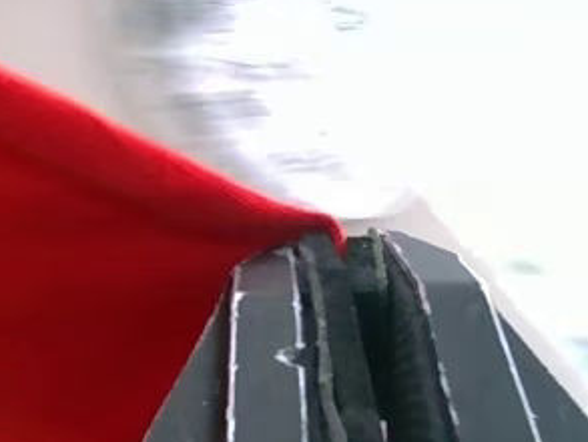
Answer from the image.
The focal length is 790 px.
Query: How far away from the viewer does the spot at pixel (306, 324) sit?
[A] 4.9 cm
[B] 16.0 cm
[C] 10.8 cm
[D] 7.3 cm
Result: [D]
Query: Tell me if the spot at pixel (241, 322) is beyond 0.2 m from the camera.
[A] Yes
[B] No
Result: [B]
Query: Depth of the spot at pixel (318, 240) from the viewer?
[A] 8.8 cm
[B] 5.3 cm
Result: [A]
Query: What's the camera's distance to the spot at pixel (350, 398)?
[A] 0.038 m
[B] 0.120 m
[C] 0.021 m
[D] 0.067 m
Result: [D]
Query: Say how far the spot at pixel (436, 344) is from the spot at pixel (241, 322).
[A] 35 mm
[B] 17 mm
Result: [B]
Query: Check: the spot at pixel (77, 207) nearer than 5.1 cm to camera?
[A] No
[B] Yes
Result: [A]
